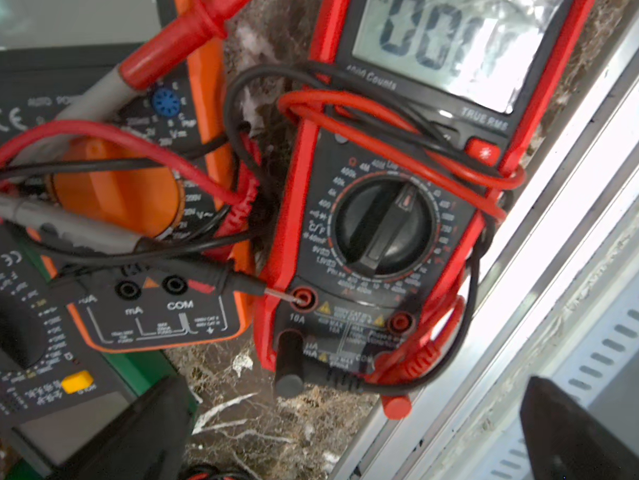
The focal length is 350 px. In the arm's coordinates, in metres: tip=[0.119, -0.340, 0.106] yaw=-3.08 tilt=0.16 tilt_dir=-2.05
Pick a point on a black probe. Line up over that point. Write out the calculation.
Black probe: at (210, 271)
Spot straight below the gripper: (345, 300)
Gap right in the image ≈ -0.048 m
Gap up in the image ≈ 0.013 m
Image right, in the arm's axes = (cos(yaw), sin(yaw)) = (cos(-3.08), sin(-3.08)) = (-0.998, -0.062)
Image up, in the arm's axes = (-sin(yaw), cos(yaw)) = (0.062, -0.998)
Move = gap right × image right + gap up × image up = -0.048 × (-0.998, -0.062) + 0.013 × (0.062, -0.998) = (0.049, -0.010) m
Target = tip + move = (0.119, -0.340) + (0.049, -0.010) = (0.168, -0.350) m
Distance to move = √(0.049² + (-0.010)²) = 0.050 m
Already lined up (within 0.02 m)? 0.050 ≥ 0.02, so no
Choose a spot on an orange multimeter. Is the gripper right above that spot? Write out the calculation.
Orange multimeter: at (78, 98)
Spot straight below the gripper: (345, 300)
Gap right in the image ≈ -0.080 m
Gap up in the image ≈ 0.070 m
Image right, in the arm's axes = (cos(yaw), sin(yaw)) = (cos(-3.08), sin(-3.08)) = (-0.998, -0.062)
Image up, in the arm's axes = (-sin(yaw), cos(yaw)) = (0.062, -0.998)
Move = gap right × image right + gap up × image up = -0.080 × (-0.998, -0.062) + 0.070 × (0.062, -0.998) = (0.084, -0.065) m
Target = tip + move = (0.119, -0.340) + (0.084, -0.065) = (0.203, -0.405) m
Distance to move = √(0.084² + (-0.065)²) = 0.106 m
Lined up (within 0.02 m)? 0.106 ≥ 0.02, so no
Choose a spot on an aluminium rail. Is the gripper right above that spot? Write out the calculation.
Aluminium rail: at (570, 209)
Spot straight below the gripper: (345, 300)
Gap right in the image ≈ 0.124 m
Gap up in the image ≈ 0.010 m
Image right, in the arm's axes = (cos(yaw), sin(yaw)) = (cos(-3.08), sin(-3.08)) = (-0.998, -0.062)
Image up, in the arm's axes = (-sin(yaw), cos(yaw)) = (0.062, -0.998)
Move = gap right × image right + gap up × image up = 0.124 × (-0.998, -0.062) + 0.010 × (0.062, -0.998) = (-0.123, -0.018) m
Target = tip + move = (0.119, -0.340) + (-0.123, -0.018) = (-0.004, -0.358) m
Distance to move = √((-0.123)² + (-0.018)²) = 0.124 m
Lined up (within 0.02 m)? 0.124 ≥ 0.02, so no
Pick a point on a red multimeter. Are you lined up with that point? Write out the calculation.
Red multimeter: at (407, 144)
Spot straight below the gripper: (345, 300)
Gap right in the image ≈ 0.021 m
Gap up in the image ≈ 0.057 m
Image right, in the arm's axes = (cos(yaw), sin(yaw)) = (cos(-3.08), sin(-3.08)) = (-0.998, -0.062)
Image up, in the arm's axes = (-sin(yaw), cos(yaw)) = (0.062, -0.998)
Move = gap right × image right + gap up × image up = 0.021 × (-0.998, -0.062) + 0.057 × (0.062, -0.998) = (-0.017, -0.058) m
Target = tip + move = (0.119, -0.340) + (-0.017, -0.058) = (0.102, -0.398) m
Distance to move = √((-0.017)² + (-0.058)²) = 0.060 m
Lined up (within 0.02 m)? 0.060 ≥ 0.02, so no
